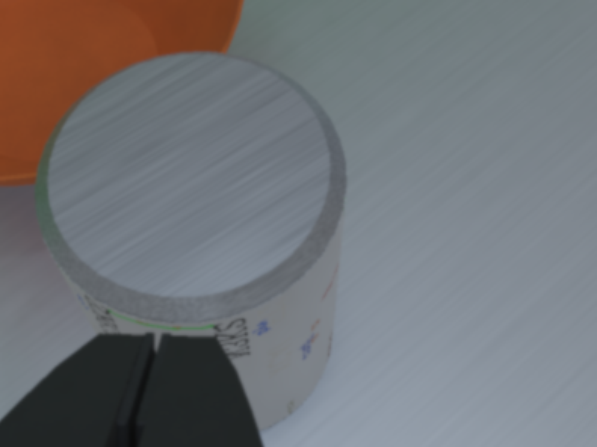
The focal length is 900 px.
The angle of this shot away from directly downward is 28 degrees.
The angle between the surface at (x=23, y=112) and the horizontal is 0 degrees.
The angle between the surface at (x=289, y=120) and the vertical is 90 degrees.
